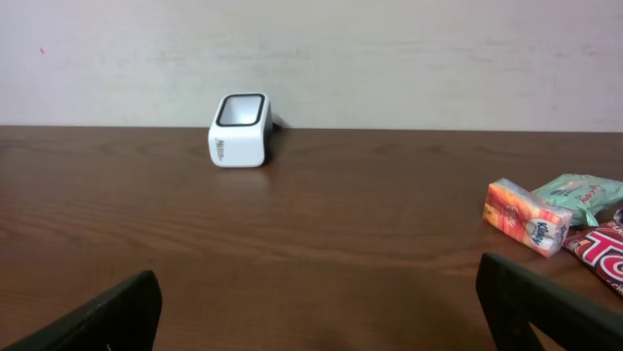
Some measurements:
the white box-shaped barcode scanner side relative to gripper (left/right) = left
side offset from the fingertips to the glossy red plastic packet (centimetres; positive means right) = 27
fingertip approach offset of the glossy red plastic packet (centimetres) = 17
